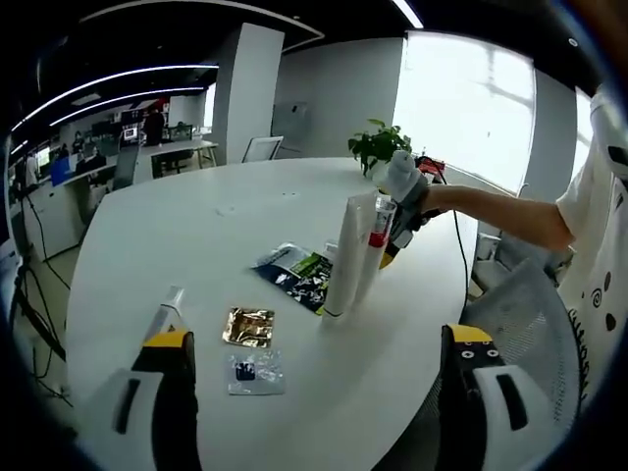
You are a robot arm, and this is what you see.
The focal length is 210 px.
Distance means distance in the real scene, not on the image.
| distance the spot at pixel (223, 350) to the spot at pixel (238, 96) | 295 centimeters |
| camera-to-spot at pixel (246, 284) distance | 32 centimeters |
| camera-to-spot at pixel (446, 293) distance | 34 centimeters |
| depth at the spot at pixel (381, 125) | 103 centimeters |
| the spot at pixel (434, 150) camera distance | 204 centimeters |
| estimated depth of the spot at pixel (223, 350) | 21 centimeters |
